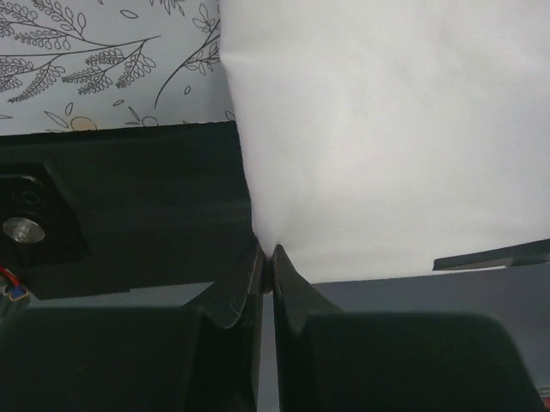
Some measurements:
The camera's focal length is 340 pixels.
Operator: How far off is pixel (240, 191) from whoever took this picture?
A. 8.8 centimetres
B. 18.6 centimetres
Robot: B. 18.6 centimetres
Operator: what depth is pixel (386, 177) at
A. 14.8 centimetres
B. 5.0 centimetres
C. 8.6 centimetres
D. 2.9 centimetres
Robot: A. 14.8 centimetres
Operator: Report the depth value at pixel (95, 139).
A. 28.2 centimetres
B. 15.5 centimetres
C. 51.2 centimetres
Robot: B. 15.5 centimetres
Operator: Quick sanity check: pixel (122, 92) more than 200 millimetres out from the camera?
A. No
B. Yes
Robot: A. No
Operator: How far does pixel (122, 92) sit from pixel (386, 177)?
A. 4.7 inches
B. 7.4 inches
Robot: A. 4.7 inches
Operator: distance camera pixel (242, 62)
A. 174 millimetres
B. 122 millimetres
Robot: B. 122 millimetres
